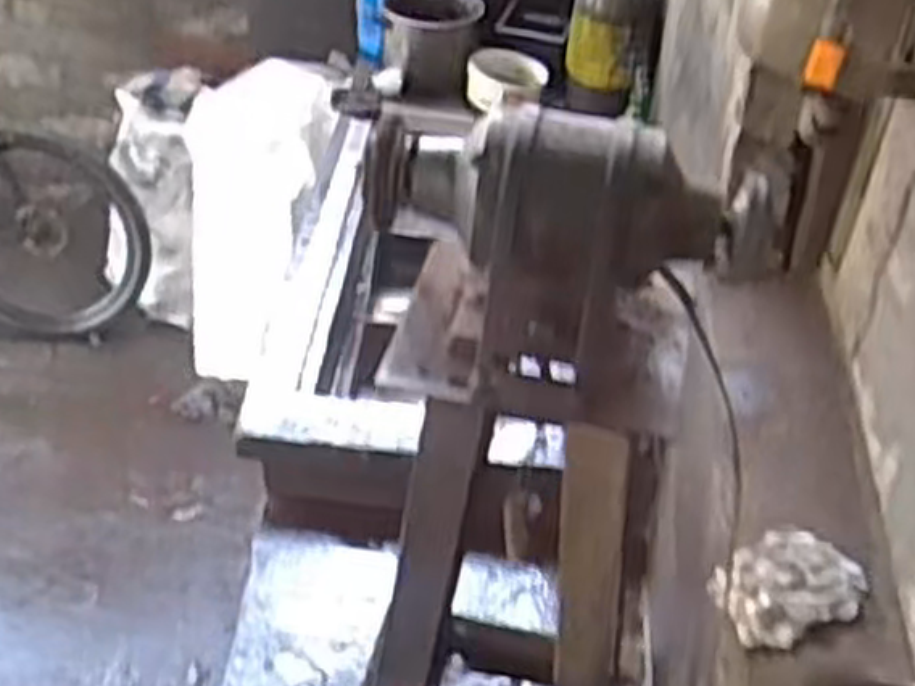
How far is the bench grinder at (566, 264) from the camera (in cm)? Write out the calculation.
Edge pixels: (366, 210), (771, 210)
Actual span ≈ 40.7 cm
Span in pixels = 771 - 366 = 405 px
Focal length ≈ 1190 px
Distance = focal length * actual span / span in pixels = 1190 * 40.7 / 405 = 119.6 cm
